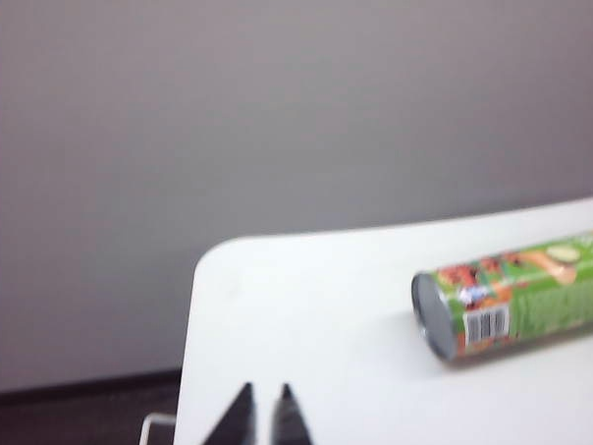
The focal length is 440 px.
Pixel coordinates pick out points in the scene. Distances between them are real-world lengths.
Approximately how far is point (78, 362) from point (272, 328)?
2.986 ft

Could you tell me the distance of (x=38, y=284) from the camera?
94.2 centimetres

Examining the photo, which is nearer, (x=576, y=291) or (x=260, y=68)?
(x=576, y=291)

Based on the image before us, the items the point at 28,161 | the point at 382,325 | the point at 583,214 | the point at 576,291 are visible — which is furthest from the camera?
the point at 28,161

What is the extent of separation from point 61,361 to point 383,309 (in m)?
0.99

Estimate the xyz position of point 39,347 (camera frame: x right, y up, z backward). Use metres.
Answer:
(-0.596, -0.290, -1.059)

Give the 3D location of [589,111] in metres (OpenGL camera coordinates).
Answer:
(0.531, 0.201, -0.796)

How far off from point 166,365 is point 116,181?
53.7cm

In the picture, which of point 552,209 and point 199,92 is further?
point 199,92

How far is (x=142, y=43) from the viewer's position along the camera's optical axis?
678 millimetres

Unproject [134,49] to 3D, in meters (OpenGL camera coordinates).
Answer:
(-0.243, 0.261, -0.682)

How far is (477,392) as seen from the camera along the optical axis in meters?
0.31

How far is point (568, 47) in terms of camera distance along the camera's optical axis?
2.381 feet

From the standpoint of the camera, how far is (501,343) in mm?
320

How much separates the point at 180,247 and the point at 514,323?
71.6 cm

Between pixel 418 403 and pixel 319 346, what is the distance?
8.9 cm

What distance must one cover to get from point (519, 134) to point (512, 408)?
0.65 metres

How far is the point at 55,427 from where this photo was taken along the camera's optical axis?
112.4cm

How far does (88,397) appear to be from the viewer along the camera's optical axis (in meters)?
1.18

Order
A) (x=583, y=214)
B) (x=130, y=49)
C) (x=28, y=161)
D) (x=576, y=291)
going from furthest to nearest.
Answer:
(x=28, y=161), (x=130, y=49), (x=583, y=214), (x=576, y=291)

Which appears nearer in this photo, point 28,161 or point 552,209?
point 552,209

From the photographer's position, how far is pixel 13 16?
0.64 meters

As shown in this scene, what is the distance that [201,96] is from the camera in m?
0.73
